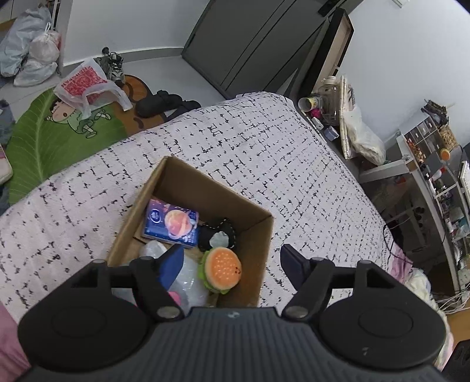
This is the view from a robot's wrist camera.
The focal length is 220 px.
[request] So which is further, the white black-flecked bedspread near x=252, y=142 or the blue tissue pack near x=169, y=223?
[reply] the white black-flecked bedspread
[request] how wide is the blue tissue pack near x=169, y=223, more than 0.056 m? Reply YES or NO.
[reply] YES
